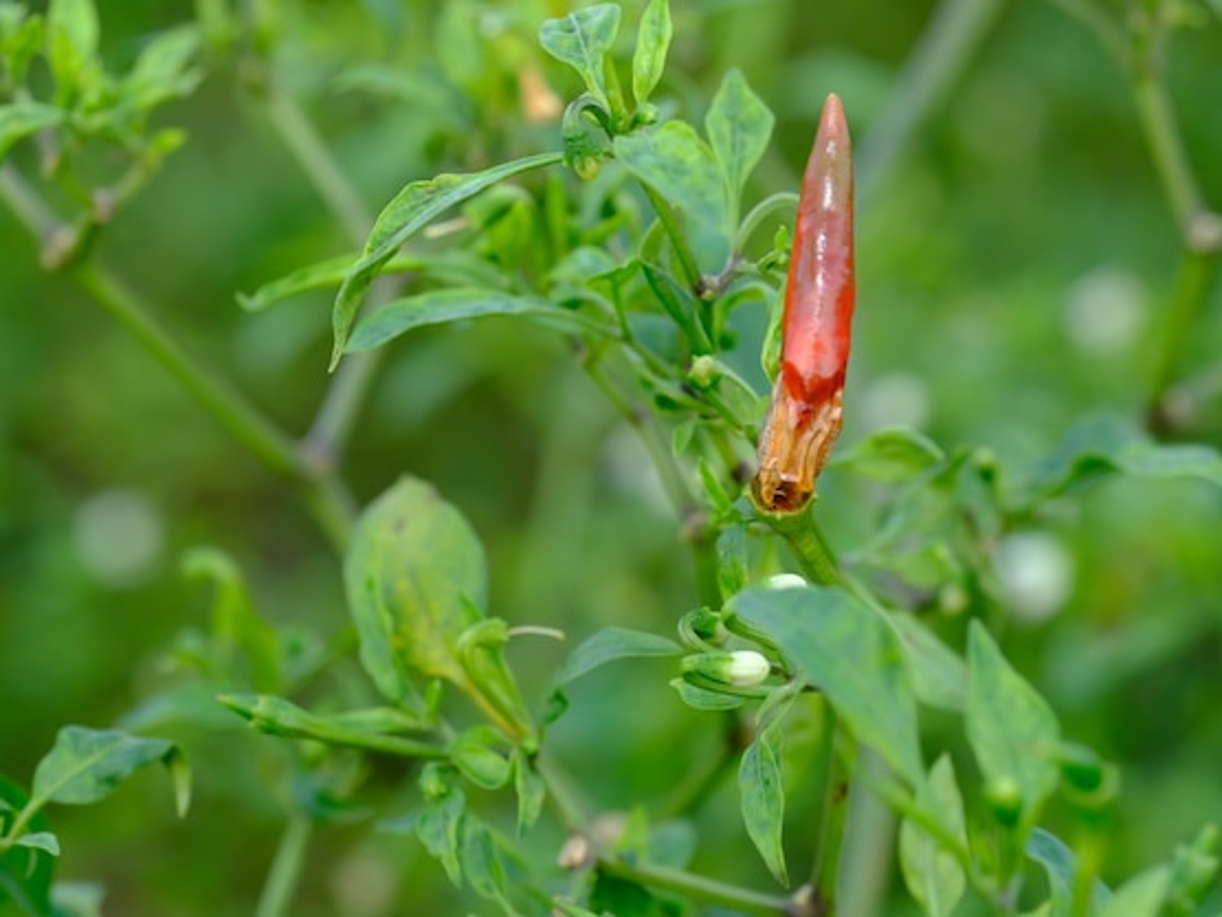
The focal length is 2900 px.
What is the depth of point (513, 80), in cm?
49.6
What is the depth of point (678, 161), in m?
0.36
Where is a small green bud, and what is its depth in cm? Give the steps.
Pixel: (728, 667)
Edge pixels: (682, 665), (770, 669)
Size in pixels = √((770 - 682)² + (669 - 665)²) = 88 px
Physical size ≈ 1.1 cm
Distance = focal length × physical size / size in pixels = 2900 × 1.1 / 88 = 36.3 cm
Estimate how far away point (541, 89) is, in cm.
50.4
